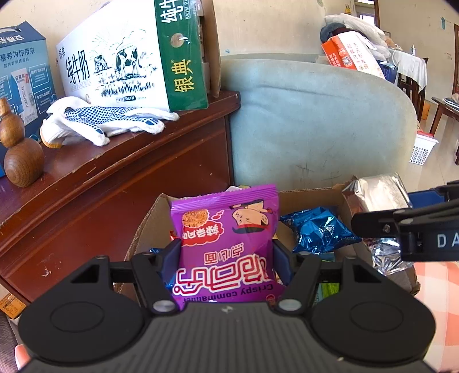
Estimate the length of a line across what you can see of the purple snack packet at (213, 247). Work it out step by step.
Real size ≈ 5.9 cm
Endpoints: (181, 250), (272, 244)
Apparent size = sqrt((272 - 181)^2 + (250 - 244)^2) = 91 px
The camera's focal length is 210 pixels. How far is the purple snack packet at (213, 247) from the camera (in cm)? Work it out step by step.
Distance from the camera = focal length * real size / apparent size = 210 * 5.9 / 91 = 13.6 cm
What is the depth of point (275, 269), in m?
0.12
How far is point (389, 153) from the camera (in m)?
0.22
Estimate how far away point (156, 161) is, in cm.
27.4
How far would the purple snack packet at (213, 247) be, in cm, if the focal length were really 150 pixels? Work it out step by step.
Distance from the camera = focal length * real size / apparent size = 150 * 5.9 / 91 = 9.7 cm
